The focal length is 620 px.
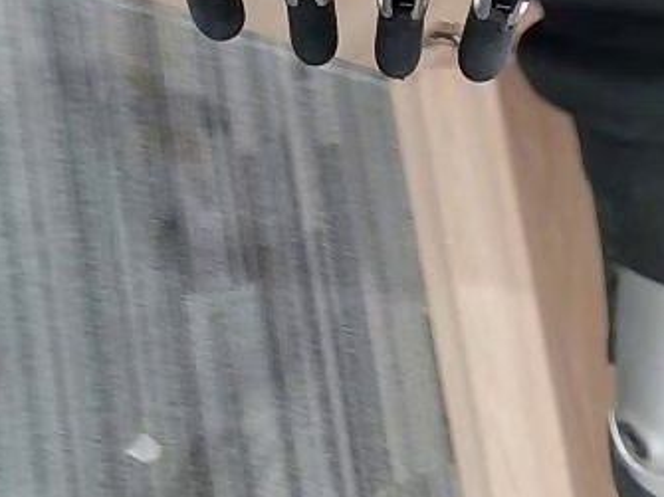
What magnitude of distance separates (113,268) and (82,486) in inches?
7.60

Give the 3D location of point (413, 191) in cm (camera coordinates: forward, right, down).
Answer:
(70.8, 9.5, -6.7)

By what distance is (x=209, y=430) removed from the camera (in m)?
0.614

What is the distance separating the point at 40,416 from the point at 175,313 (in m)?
0.141

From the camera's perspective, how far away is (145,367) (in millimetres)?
595

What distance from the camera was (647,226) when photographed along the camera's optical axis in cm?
6.5

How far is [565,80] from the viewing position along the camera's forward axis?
2.54 inches

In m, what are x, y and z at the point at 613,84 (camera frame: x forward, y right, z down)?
(0.059, 0.028, -0.016)

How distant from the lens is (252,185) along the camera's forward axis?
0.649 m

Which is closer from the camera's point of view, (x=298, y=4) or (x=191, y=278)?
(x=298, y=4)

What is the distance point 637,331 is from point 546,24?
0.124ft

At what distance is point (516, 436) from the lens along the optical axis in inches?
26.68

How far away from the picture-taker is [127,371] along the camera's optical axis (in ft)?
1.930

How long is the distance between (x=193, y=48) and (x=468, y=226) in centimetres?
35.0

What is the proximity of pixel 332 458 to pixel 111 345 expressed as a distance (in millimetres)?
254

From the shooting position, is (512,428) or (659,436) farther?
(512,428)

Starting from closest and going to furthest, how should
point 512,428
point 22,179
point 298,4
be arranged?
point 298,4
point 22,179
point 512,428

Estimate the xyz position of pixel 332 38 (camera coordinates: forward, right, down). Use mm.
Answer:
(168, 0, -58)

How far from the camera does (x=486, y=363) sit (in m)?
0.674

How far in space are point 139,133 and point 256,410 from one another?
0.299 meters

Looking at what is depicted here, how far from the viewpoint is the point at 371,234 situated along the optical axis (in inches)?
27.54

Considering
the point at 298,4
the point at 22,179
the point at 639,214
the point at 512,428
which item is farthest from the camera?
the point at 512,428

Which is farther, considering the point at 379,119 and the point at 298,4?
the point at 379,119
